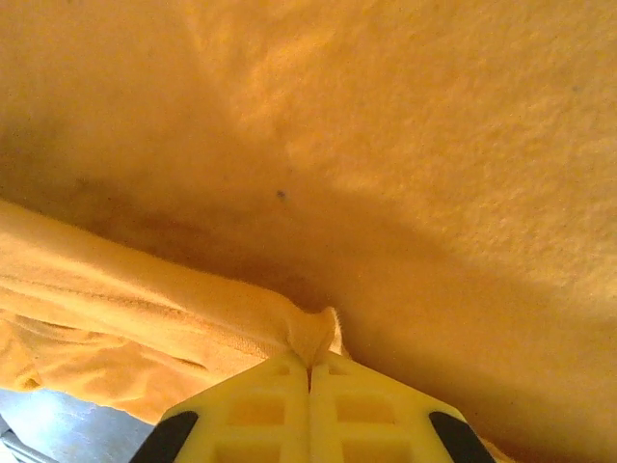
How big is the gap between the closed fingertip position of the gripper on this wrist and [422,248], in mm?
43

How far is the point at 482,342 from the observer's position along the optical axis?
0.354 ft

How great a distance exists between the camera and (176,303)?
0.120 m

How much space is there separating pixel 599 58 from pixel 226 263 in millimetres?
118

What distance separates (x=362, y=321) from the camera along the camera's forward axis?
0.122m

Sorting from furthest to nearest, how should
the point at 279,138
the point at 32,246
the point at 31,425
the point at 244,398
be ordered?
the point at 31,425, the point at 32,246, the point at 279,138, the point at 244,398

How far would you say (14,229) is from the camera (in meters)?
0.126

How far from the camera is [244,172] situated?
116 mm

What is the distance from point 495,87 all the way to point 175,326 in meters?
0.117

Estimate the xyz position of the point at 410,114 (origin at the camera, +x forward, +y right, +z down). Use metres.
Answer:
(0.088, 0.023, -0.027)

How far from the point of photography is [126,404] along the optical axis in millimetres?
197

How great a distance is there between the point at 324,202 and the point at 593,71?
66 millimetres

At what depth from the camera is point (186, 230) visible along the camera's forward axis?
13.9 centimetres

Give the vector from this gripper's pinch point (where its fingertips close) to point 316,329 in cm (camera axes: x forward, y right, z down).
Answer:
(1.0, 0.1, -0.7)

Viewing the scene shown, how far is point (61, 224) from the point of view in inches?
5.12

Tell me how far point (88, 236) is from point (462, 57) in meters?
0.126

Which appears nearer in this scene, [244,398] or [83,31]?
[244,398]

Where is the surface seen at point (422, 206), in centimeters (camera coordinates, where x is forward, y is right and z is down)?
(9.7, 2.8, -0.6)

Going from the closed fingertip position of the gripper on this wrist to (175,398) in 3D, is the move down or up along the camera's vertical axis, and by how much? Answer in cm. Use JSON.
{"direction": "down", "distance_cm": 4.7}

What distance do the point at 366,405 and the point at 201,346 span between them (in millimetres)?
79

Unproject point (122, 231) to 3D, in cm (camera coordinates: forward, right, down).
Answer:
(15.4, -7.8, 0.1)

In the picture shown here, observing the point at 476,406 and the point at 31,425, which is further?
the point at 31,425

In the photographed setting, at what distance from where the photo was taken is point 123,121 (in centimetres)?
12.8

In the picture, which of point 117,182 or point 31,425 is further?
point 31,425

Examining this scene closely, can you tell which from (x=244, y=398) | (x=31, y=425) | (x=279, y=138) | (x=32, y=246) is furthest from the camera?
(x=31, y=425)

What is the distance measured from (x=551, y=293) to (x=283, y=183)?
77 mm

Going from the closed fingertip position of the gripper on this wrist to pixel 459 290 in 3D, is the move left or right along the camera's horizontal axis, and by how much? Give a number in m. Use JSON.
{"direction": "right", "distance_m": 0.040}
